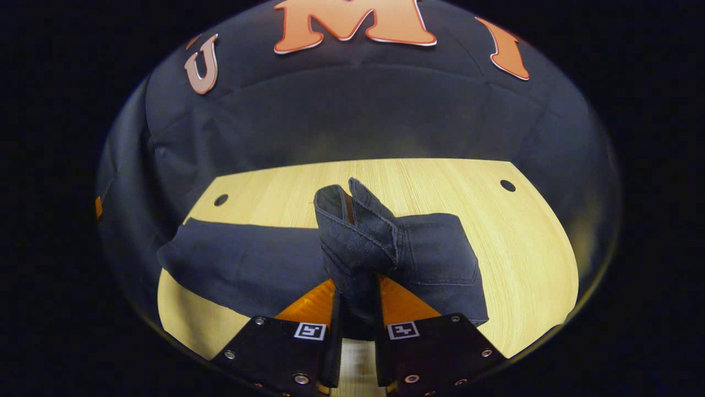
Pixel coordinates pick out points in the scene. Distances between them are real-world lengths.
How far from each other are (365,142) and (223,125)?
0.465 m

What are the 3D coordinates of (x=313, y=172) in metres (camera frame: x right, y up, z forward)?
(-0.116, 0.102, 0.505)

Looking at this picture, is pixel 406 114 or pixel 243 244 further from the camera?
pixel 406 114

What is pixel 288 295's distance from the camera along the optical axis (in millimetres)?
211

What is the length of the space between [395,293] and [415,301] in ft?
0.057

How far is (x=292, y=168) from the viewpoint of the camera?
539mm

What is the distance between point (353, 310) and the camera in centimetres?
11.0

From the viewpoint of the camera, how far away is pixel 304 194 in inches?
16.76

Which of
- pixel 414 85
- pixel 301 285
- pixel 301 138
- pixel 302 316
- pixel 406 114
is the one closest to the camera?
pixel 302 316

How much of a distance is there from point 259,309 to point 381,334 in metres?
0.222

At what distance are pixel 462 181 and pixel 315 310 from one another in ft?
1.579

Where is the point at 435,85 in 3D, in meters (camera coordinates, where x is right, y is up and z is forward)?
(0.195, 0.316, 0.299)

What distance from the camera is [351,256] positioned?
131 mm

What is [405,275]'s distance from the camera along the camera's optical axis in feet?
0.680

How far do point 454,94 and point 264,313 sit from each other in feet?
2.058

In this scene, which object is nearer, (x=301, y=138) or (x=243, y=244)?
(x=243, y=244)

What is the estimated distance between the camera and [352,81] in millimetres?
319

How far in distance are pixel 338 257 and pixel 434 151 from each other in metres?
0.483

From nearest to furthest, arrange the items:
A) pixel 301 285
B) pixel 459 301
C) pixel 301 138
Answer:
pixel 459 301, pixel 301 285, pixel 301 138

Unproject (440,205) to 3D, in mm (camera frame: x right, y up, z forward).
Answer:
(192, -6, 359)

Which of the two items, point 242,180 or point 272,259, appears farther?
point 242,180

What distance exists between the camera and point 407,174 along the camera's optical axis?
0.453 metres

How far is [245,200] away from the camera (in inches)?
16.97
